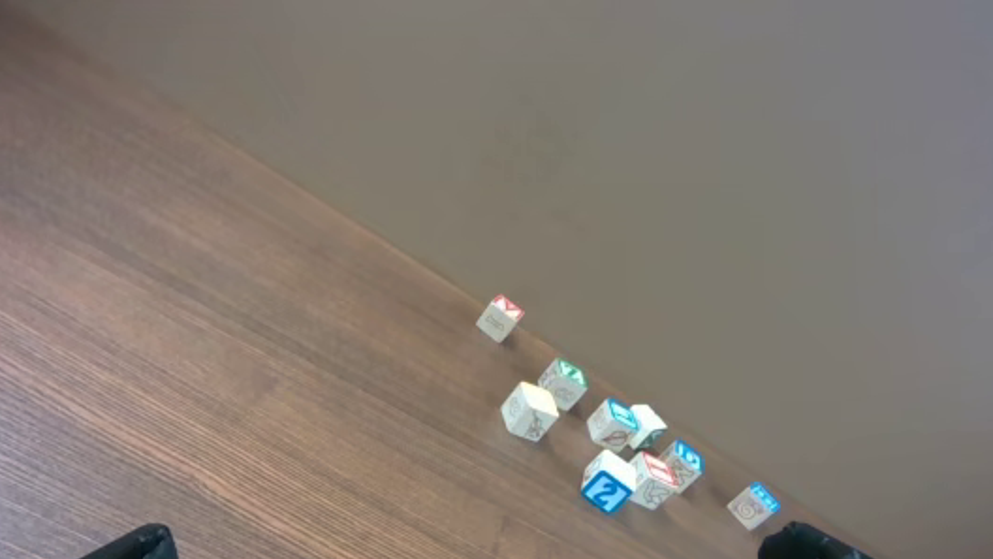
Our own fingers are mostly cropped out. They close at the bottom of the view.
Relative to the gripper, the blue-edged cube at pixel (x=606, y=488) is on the right.
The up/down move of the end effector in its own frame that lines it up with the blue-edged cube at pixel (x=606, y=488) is 0.23 m down.
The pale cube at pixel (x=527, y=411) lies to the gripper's right.
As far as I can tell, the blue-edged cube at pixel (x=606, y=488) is 0.45 m from the camera.
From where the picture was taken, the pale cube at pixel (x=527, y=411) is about 0.46 m away.
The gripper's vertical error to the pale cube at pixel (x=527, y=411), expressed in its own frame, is 0.18 m down.
